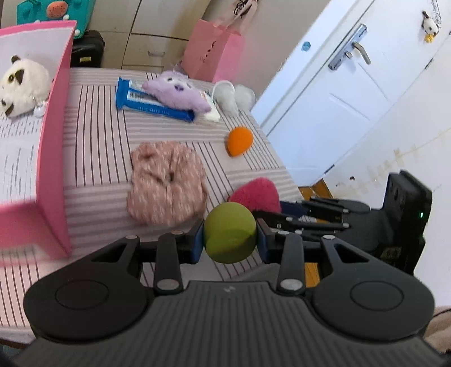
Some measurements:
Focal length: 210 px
### If a sorter got both items wrong, which would it have put in the 'large' bin: the green ball at (x=229, y=226) or the floral pink scrunchie cloth at (x=169, y=192)?
The green ball

### Would the green ball at (x=229, y=226) take up less room on the table than the floral pink scrunchie cloth at (x=169, y=192)?
Yes

